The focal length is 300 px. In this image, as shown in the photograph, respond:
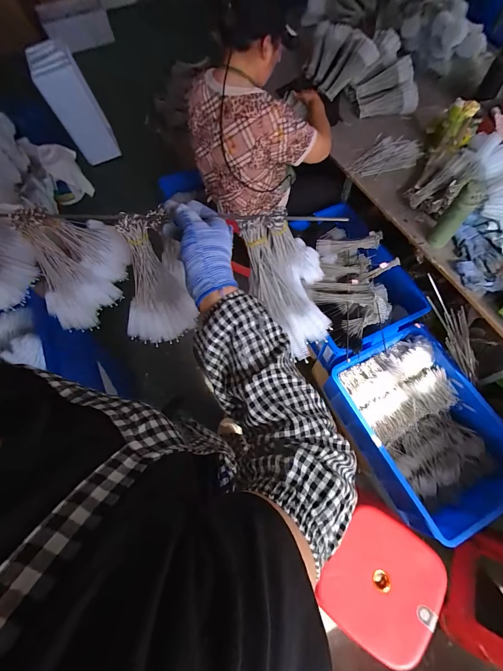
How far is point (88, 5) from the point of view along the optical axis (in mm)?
1820

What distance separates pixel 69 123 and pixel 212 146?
1384mm

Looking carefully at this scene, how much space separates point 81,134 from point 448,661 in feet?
9.691

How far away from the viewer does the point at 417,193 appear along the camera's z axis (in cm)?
97.9

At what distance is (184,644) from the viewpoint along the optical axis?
0.131 m

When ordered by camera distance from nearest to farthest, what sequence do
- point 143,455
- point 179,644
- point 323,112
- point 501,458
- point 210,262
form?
point 179,644 → point 143,455 → point 210,262 → point 501,458 → point 323,112

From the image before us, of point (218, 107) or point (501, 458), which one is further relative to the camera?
point (501, 458)

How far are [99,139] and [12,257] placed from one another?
1.662m

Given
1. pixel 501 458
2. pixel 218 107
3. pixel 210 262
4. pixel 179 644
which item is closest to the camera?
pixel 179 644

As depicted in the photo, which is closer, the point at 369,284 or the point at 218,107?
the point at 218,107

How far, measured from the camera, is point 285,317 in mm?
462

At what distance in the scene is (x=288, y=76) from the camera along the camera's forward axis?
1.253 metres

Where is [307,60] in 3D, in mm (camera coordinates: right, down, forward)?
(228, -1122, 1187)

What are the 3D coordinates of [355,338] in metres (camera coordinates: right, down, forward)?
(0.357, 0.011, 1.022)

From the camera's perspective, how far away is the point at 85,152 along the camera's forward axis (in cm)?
181.8

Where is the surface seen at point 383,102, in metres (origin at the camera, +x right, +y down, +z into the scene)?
(0.507, -0.898, 1.118)

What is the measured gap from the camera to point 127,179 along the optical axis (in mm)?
1905

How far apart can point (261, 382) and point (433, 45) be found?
1533 mm

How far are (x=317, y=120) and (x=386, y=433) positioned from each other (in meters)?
1.148

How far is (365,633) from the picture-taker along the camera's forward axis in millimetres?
746

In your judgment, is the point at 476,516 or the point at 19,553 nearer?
the point at 19,553

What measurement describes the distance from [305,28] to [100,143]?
4.192 feet

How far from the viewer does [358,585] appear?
80.3 centimetres
